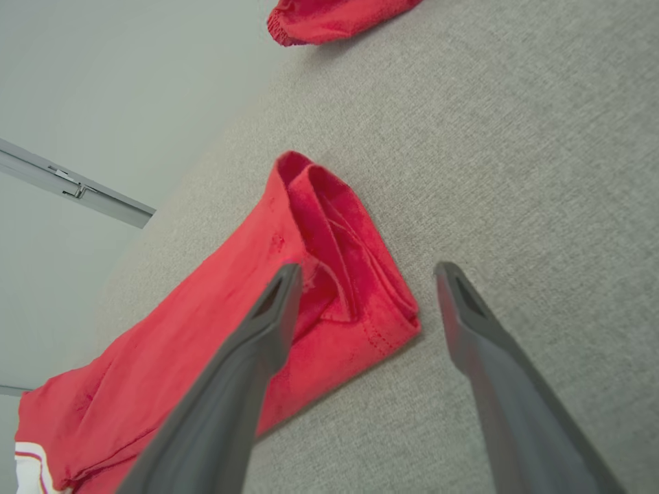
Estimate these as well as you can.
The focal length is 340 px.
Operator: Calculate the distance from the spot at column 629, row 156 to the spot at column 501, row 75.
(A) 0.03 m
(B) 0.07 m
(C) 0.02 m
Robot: B
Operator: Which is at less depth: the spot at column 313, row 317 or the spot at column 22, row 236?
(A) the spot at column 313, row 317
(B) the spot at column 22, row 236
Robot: A
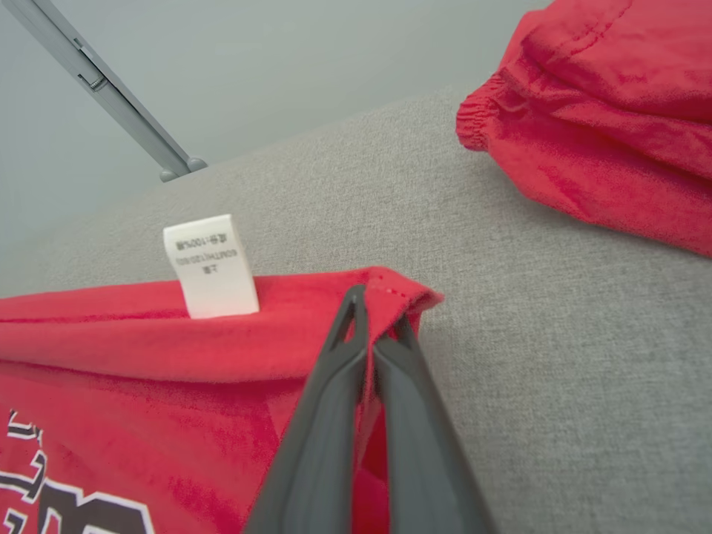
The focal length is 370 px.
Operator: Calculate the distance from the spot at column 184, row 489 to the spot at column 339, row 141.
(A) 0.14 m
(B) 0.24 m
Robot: B
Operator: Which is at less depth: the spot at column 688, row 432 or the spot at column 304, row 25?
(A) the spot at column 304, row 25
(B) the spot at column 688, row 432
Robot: B
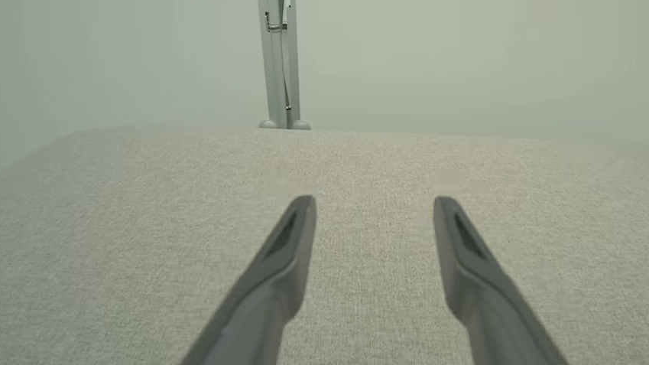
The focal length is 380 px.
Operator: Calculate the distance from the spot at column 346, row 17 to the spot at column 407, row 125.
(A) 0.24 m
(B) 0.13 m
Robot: A
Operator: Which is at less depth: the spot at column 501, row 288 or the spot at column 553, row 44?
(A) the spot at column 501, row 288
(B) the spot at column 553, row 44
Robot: A
